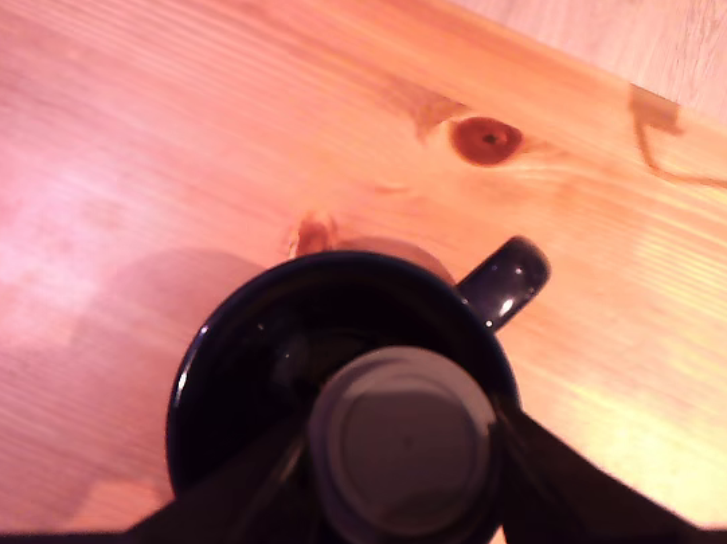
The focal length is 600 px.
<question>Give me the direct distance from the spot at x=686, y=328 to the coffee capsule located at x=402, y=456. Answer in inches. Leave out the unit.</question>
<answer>7.5</answer>
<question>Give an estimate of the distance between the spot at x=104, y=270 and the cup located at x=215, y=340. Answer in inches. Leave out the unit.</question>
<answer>4.4</answer>
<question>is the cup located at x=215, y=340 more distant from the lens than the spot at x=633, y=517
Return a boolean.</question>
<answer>True</answer>
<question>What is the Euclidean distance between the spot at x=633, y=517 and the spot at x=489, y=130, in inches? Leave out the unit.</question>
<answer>7.9</answer>
